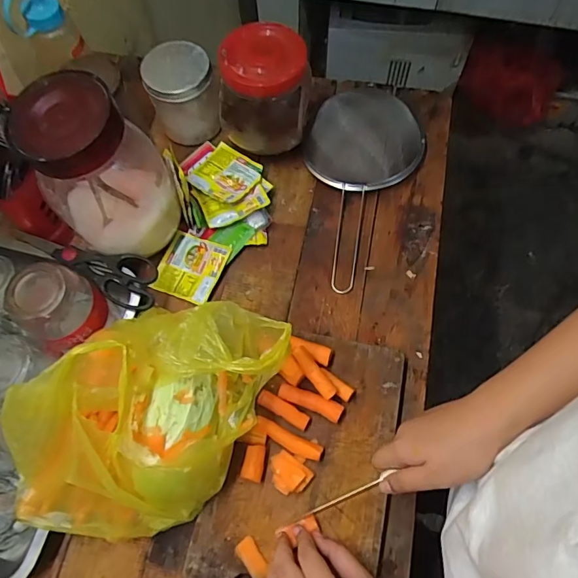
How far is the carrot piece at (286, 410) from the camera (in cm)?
49.1
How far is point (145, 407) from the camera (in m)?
0.342
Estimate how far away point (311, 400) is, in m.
0.482
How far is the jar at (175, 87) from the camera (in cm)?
62.2
